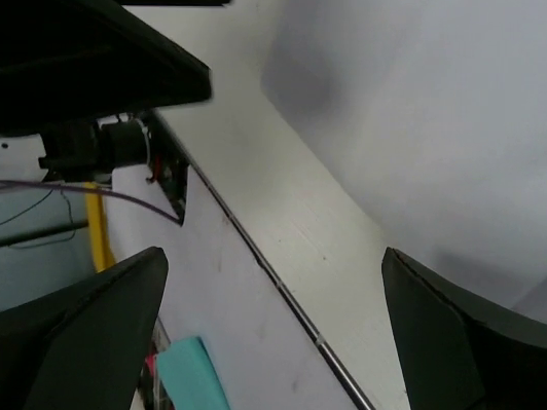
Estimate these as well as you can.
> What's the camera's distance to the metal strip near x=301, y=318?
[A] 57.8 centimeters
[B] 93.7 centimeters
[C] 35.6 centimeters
C
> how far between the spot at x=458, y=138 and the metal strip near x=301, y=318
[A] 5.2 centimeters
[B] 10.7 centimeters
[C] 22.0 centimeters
C
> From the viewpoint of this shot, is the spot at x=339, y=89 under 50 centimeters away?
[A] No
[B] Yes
B
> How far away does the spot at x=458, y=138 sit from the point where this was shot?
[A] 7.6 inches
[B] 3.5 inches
A
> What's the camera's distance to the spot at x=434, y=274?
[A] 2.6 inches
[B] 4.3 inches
B
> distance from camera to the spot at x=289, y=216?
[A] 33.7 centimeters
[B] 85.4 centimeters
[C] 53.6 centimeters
A
